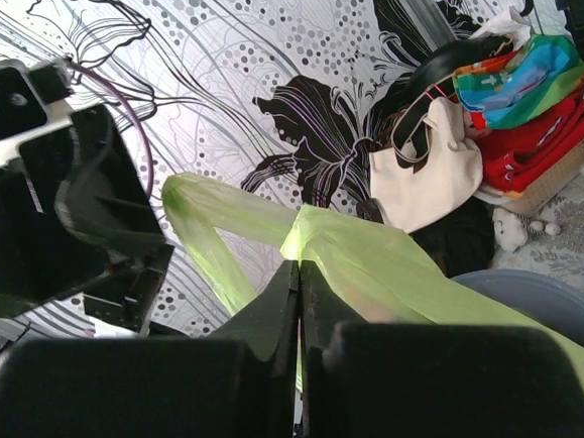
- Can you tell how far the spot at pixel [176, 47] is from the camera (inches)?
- about 28.8in
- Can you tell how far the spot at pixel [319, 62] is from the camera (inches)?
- about 33.0in
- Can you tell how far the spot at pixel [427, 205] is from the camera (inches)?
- about 30.9in
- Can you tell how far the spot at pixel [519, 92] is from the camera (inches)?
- about 26.7in
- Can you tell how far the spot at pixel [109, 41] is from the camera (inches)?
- about 27.2in
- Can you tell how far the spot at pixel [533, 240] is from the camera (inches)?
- about 27.2in
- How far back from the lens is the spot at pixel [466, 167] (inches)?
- about 27.0in
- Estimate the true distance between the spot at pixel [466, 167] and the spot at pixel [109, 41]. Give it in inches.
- about 26.4in
